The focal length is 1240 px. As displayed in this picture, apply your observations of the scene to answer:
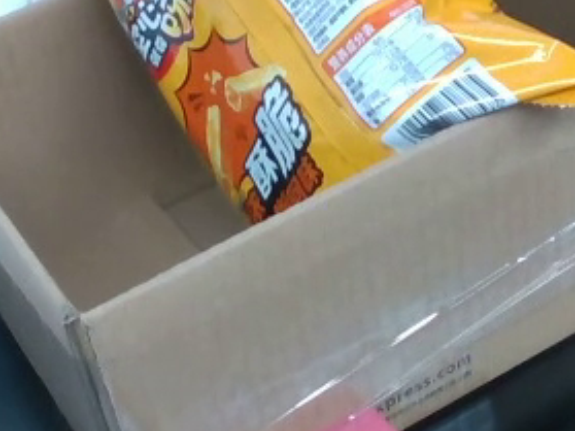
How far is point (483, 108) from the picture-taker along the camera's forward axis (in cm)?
46.3

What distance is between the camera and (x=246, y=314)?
45.1cm

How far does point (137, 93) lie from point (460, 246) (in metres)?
0.219

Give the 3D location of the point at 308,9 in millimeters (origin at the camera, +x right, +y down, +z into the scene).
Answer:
(8, -83, 505)

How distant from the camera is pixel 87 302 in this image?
63.3 cm

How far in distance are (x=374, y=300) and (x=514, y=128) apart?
0.083m

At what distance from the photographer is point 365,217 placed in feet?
1.505

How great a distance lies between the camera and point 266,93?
52.7cm

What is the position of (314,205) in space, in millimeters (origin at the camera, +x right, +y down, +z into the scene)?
(9, -4, 442)

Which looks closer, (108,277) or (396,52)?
(396,52)

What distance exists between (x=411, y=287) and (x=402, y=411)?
7.0 cm

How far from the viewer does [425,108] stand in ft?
1.543

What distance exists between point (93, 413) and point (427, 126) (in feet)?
0.541

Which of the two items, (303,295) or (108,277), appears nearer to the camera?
(303,295)

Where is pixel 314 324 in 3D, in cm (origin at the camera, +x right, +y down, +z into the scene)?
(1.0, 4.2, 47.4)

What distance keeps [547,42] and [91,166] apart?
26.9cm

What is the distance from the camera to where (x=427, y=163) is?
461 mm

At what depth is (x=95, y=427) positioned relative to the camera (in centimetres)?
48.3

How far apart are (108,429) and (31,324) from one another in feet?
0.299

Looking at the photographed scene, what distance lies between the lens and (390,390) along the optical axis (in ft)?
1.715

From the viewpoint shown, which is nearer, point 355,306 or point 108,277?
point 355,306
